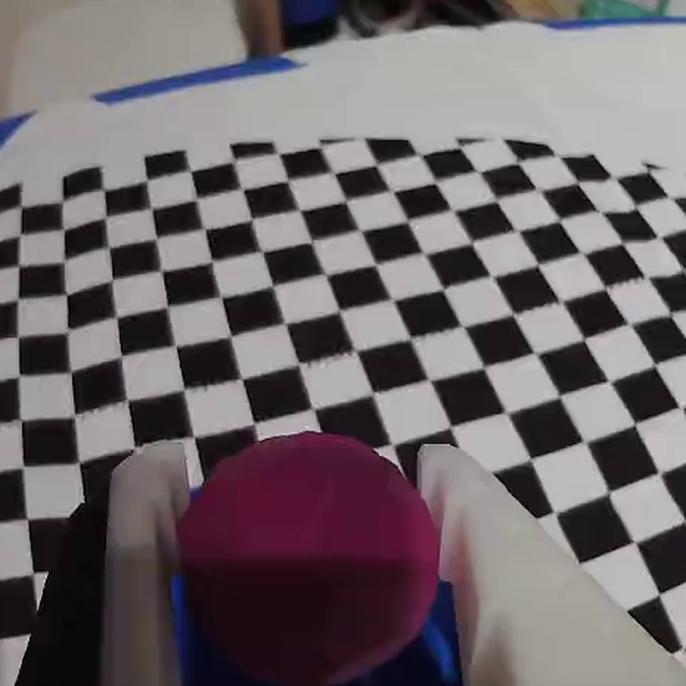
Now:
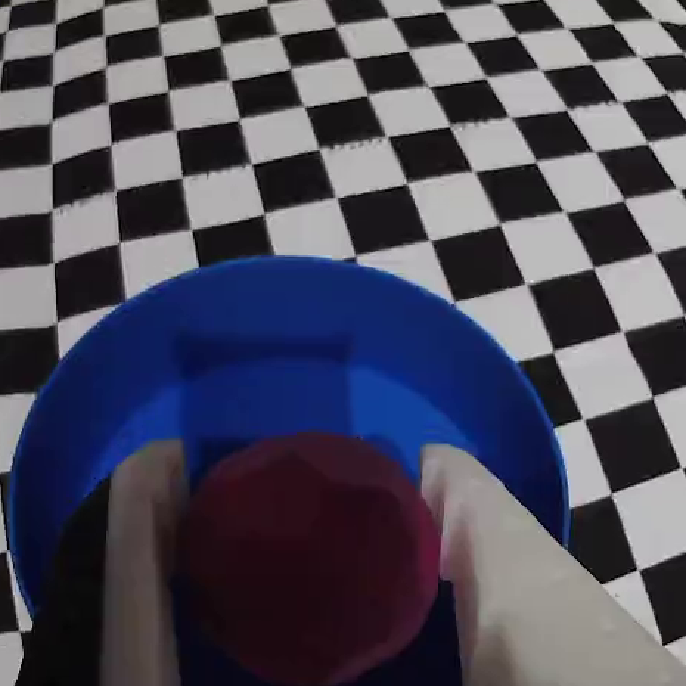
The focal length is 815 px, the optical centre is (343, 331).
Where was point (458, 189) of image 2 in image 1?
[416, 398]
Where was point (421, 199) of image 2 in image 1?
[384, 409]
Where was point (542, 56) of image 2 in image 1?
[493, 263]
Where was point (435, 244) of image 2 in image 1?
[397, 448]
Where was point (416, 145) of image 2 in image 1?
[381, 358]
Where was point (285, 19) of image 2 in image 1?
[267, 235]
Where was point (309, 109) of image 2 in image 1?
[289, 327]
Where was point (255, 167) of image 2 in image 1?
[245, 382]
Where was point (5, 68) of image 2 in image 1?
[21, 274]
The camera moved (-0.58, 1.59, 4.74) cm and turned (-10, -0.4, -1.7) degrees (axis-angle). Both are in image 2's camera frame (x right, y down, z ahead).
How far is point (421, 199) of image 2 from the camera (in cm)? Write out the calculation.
Same point in image 1: (384, 409)
Lens distortion: small
Corrected for the turn = (384, 409) rotated by (10, 0.4, 1.7) degrees = (389, 268)
Disparity in y = 268 - 199 = 69 px
Pixels from centre = 268 - 331 = -63 px
Depth = (focal length * move down - pixels from centre * move ahead) / disparity = (815 * 1.59 - (-63) * 4.74) / 69 = (1295.85 - (-298.62)) / 69 = 1594.47 / 69 = 23.1 cm
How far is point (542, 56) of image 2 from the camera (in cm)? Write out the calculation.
Same point in image 1: (493, 263)
Lens distortion: too large to triangulate
Depth: about 26.1 cm
